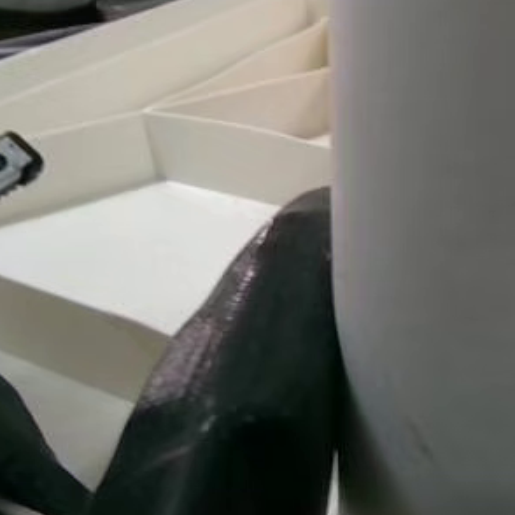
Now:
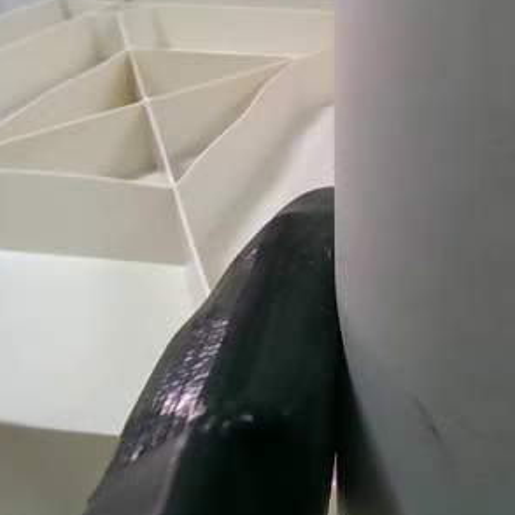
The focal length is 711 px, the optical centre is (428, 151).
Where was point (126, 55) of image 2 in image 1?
[325, 23]
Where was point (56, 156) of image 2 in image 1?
[252, 112]
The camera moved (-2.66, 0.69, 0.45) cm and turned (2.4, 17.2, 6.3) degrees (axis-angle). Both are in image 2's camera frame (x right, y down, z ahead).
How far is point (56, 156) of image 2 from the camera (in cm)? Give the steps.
Same point in image 1: (252, 112)
Lens distortion: small
Without the rotation = (252, 112) rotated by (-2.4, -17.2, -6.3) degrees = (-2, 174)
Shift in x = -2 − 56 = -58 px
Pixels from centre = -2 − 428 = -430 px
Depth = (focal length × move right − pixels from centre × move ahead) / shift = (711 × (-2.66) − (-430) × 0.45) / (-58) = (-1891.26 − (-193.5)) / (-58) = -1697.76 / (-58) = 29.3 cm
